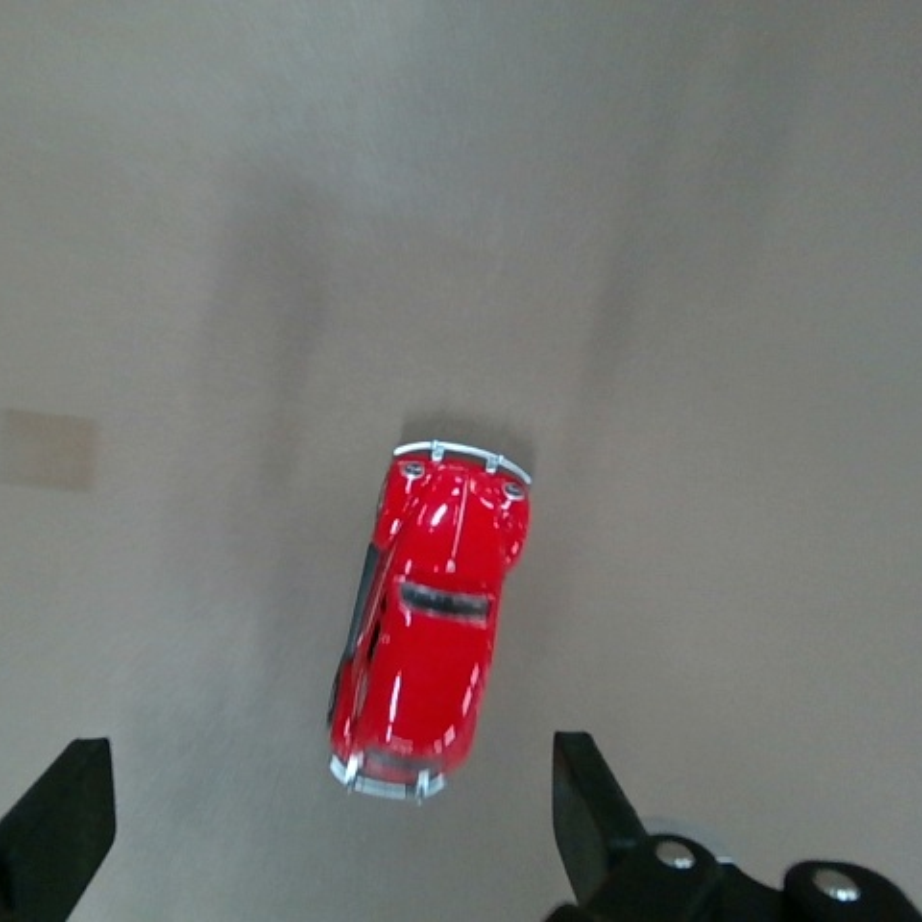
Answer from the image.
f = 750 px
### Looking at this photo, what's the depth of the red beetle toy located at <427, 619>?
20.7 cm

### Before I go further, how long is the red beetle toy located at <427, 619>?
12.1 cm

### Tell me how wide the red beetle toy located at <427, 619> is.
4.3 cm

